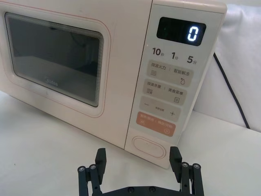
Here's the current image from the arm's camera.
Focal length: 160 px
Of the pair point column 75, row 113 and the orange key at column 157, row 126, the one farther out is point column 75, row 113.
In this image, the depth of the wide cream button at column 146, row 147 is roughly 0.26 m.
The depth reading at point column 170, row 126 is 0.23 m.
